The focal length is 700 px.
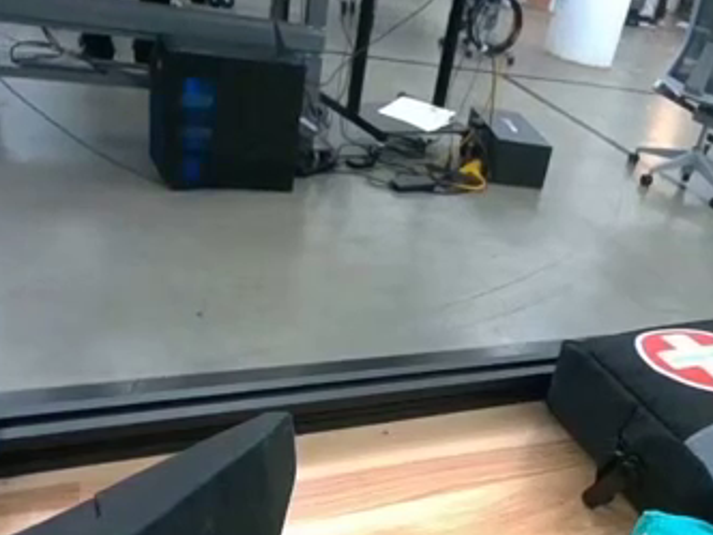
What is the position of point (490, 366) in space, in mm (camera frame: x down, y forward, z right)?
(55, 377, 74)

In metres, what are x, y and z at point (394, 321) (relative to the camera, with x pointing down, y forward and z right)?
(0.161, 2.088, 0.118)

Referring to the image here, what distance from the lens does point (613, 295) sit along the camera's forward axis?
2.421m

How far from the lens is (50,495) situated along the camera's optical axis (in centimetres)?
29.3

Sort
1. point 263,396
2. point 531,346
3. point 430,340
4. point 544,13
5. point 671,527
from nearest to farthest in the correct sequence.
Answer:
1. point 671,527
2. point 263,396
3. point 531,346
4. point 430,340
5. point 544,13

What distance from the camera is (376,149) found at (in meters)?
3.409

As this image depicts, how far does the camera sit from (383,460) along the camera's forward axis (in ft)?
1.071

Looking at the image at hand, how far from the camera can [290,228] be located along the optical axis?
8.382 ft

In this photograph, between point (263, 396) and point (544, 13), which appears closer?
point (263, 396)

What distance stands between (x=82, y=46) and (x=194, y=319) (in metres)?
1.698

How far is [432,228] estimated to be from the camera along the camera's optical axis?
2.721 metres

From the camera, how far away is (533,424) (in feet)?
1.183

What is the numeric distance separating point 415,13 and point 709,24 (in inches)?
88.04

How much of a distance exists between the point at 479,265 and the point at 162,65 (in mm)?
1296

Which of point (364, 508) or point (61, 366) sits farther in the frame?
point (61, 366)

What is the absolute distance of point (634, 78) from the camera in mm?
5248

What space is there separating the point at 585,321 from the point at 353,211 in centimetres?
101.2

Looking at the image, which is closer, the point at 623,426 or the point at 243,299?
the point at 623,426

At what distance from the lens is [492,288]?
7.694ft

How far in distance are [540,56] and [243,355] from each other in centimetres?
427.0

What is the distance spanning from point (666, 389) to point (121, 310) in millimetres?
1845

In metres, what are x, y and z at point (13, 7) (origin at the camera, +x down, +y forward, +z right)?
(-0.816, 2.475, -1.061)

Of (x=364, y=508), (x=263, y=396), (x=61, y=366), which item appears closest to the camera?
(x=364, y=508)
